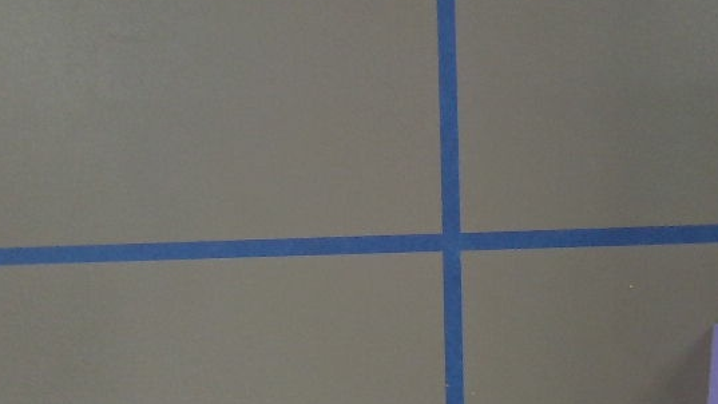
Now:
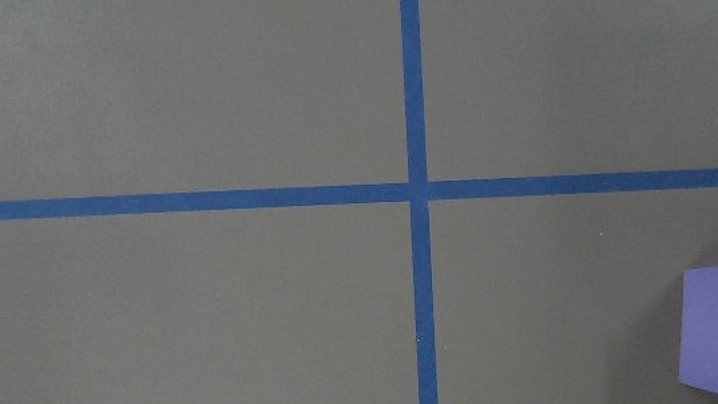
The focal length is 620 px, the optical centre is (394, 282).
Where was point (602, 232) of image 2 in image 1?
[631, 284]
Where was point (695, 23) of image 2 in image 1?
out of view
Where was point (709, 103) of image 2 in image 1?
out of view
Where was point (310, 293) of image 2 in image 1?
[346, 337]
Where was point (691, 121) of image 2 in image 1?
out of view
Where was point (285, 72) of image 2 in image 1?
[326, 125]
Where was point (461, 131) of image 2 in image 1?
[495, 184]
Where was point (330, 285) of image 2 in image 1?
[365, 330]
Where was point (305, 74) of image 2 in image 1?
[345, 127]
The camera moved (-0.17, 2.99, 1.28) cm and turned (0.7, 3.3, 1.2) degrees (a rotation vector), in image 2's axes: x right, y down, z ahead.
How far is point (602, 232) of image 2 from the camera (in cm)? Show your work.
In image 1: (631, 284)
Lens distortion: small
Corrected for the turn = (631, 284) rotated by (-0.7, -3.3, -1.2) degrees = (591, 287)
Parallax in y = 287 − 232 = 55 px
Pixels from centre = 287 − 282 = 5 px
Depth = (focal length × move down − pixels from centre × move ahead) ÷ parallax = (620 × 2.99 − 5 × 1.28) ÷ 55 = (1853.8 − 6.4) ÷ 55 = 1847.4 ÷ 55 = 33.6 cm
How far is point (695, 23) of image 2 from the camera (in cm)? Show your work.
In image 1: out of view, so can't triangulate
Estimated depth ≈ 33.3 cm
